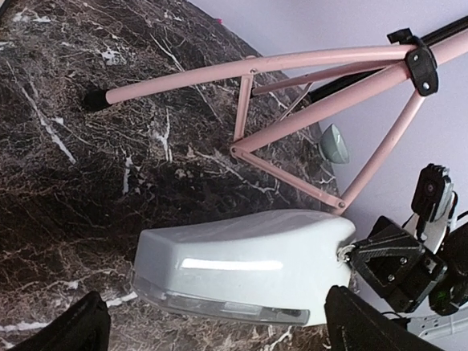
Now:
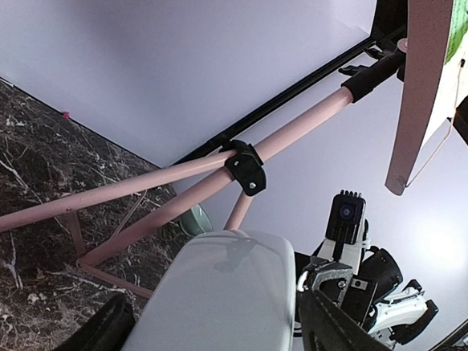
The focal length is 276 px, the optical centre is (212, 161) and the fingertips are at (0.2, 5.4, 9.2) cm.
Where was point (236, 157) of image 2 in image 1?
[416, 50]
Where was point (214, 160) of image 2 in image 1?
[395, 51]
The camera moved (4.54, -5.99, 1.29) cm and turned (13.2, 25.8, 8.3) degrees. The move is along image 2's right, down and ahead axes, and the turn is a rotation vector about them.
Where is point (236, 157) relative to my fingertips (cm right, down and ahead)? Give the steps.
Match in image 1: (416, 50)
Lens distortion: too large to triangulate
Depth by eye ≈ 25.0 cm
Right of the camera = (x − centre x) × depth / focal length = (236 − 212) × 25.0 / 276 = 2.2 cm
Down from the camera = (y − centre y) × depth / focal length = (157 − 161) × 25.0 / 276 = -0.4 cm
Offset = (right, down, depth) − fingertips = (2.2, -0.4, 25.0) − (0.2, 5.4, 9.2) = (2.0, -5.8, 15.8) cm
Is that point where the fingertips would close? no
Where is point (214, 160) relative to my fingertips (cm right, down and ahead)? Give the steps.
Match in image 1: (395, 51)
Lens distortion: too large to triangulate
Depth by eye ≈ 24.8 cm
Right of the camera = (x − centre x) × depth / focal length = (214 − 212) × 24.8 / 276 = 0.2 cm
Down from the camera = (y − centre y) × depth / focal length = (160 − 161) × 24.8 / 276 = -0.1 cm
Offset = (right, down, depth) − fingertips = (0.2, -0.1, 24.8) − (0.2, 5.4, 9.2) = (0.0, -5.5, 15.6) cm
Is that point where the fingertips would close? no
